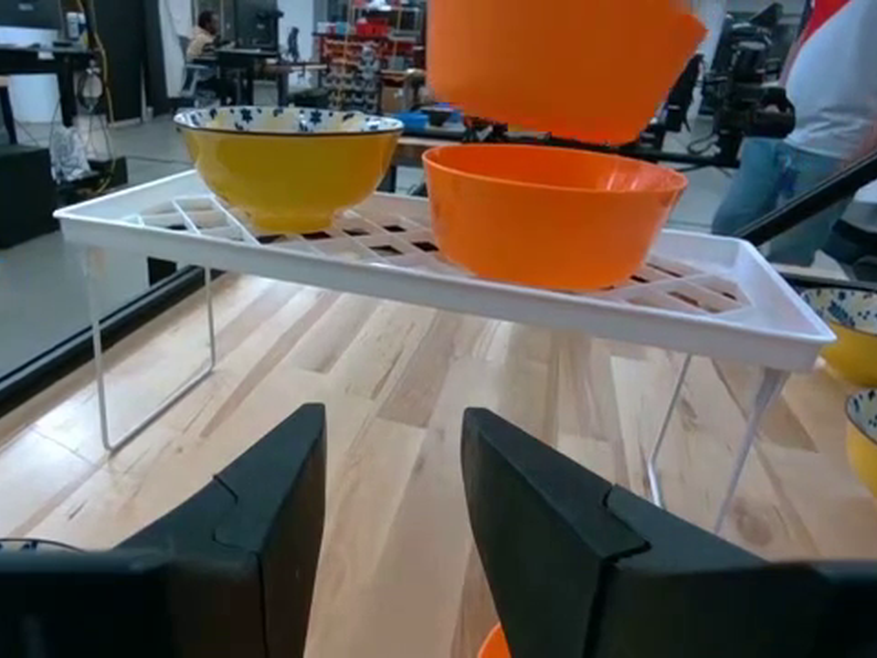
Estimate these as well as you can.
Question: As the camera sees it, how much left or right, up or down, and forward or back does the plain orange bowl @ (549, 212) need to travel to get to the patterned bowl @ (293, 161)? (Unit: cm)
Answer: 10.6 left, then 3.2 up, then 4.2 forward

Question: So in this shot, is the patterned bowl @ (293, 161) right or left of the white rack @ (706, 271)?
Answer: left

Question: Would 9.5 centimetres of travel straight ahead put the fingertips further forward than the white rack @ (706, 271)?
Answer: No

